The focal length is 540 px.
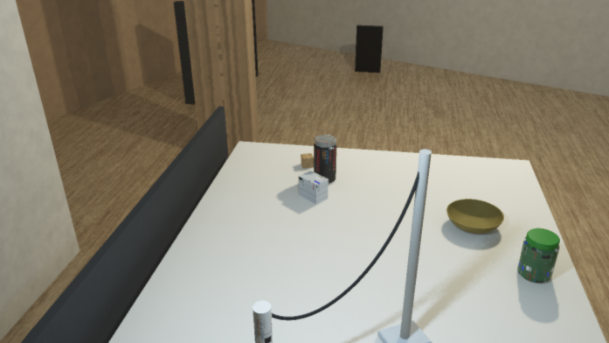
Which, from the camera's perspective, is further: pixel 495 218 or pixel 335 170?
pixel 335 170

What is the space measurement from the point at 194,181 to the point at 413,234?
855mm

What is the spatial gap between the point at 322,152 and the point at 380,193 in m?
0.204

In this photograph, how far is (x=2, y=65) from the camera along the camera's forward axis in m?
1.959

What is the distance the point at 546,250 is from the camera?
1163mm

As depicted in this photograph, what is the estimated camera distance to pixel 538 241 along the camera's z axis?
1166mm

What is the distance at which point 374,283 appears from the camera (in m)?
1.209

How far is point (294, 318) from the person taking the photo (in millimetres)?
905

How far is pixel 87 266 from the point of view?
42.51 inches

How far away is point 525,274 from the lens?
47.49 inches

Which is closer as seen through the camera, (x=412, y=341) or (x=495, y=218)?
(x=412, y=341)

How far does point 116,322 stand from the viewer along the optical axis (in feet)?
3.889

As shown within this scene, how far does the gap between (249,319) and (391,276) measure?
33.9 centimetres

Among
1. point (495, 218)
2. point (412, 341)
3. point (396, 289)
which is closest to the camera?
point (412, 341)

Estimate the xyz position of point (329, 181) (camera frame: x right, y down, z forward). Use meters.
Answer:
(0.075, 0.030, 1.606)

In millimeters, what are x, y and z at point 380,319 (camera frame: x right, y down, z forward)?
(156, 304, 1108)

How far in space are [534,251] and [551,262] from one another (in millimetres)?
47

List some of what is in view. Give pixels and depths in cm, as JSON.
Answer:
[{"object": "bowl", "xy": [474, 215], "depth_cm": 144.5}, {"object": "jar", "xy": [325, 157], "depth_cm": 156.5}, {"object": "box", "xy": [313, 187], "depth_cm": 149.7}]
